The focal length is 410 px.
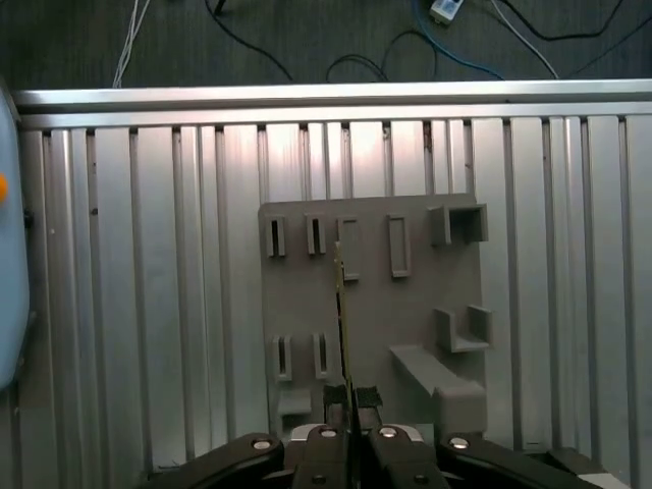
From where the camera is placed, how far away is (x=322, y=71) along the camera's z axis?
1208mm

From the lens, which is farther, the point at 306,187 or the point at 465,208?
the point at 306,187

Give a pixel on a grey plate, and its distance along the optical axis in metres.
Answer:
(418, 295), 0.380 metres

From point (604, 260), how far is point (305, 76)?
1.024 meters

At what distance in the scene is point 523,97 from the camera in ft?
1.291

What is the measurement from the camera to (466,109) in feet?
1.278

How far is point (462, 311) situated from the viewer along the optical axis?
38.2cm

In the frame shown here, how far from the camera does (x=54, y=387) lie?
371mm

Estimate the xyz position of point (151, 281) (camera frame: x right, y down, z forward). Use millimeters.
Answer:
(-161, 29, 375)

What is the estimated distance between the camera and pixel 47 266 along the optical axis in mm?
370

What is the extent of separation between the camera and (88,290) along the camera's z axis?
0.372 metres

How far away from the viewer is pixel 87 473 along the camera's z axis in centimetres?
37.2

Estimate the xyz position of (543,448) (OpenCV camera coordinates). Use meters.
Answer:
(0.213, 0.193, 0.388)

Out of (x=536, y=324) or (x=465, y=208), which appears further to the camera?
(x=536, y=324)

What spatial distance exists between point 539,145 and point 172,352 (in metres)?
0.406

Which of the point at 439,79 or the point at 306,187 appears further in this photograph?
the point at 439,79

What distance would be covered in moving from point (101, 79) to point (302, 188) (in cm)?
112.9

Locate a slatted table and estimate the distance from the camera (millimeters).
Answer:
[154,305], 375 millimeters

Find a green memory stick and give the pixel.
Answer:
(342, 317)

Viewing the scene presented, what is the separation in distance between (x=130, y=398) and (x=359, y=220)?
0.887ft
